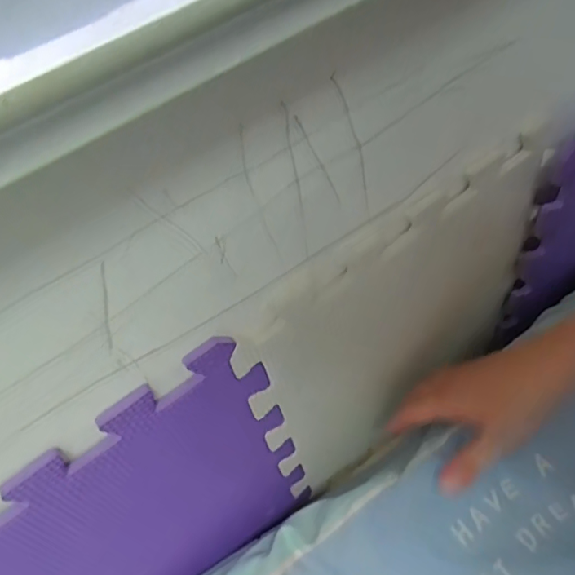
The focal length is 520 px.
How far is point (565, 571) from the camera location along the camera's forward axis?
40.5 cm

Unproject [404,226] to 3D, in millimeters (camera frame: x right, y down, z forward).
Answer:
(82, -43, 371)

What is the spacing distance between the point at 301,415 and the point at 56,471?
0.653ft

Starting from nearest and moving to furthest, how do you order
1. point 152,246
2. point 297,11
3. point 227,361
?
point 297,11 < point 152,246 < point 227,361

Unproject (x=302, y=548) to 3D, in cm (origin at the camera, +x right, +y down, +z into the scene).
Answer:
(1.3, 21.8, 43.5)

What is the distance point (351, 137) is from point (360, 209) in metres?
0.057

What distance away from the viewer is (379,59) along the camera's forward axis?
288mm

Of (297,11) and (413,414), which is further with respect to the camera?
(413,414)

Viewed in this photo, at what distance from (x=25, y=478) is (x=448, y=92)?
0.337m

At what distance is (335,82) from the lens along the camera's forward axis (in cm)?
26.1

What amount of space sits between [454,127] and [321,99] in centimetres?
17.1

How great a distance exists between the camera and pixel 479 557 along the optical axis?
0.405 metres

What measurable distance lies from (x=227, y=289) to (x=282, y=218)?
2.04 inches

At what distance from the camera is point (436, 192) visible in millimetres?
377

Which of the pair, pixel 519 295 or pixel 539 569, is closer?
pixel 539 569

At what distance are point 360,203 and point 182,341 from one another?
14.0 cm

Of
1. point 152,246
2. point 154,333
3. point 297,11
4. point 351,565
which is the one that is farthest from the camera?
point 351,565

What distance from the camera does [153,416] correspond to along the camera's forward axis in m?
0.315

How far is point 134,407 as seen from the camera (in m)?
0.300

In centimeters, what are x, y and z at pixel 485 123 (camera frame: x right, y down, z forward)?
(15.6, -12.9, 41.6)

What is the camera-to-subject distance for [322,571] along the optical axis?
0.421m

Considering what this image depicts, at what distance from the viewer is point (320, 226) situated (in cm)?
32.2

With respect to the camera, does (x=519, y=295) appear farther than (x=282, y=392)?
Yes
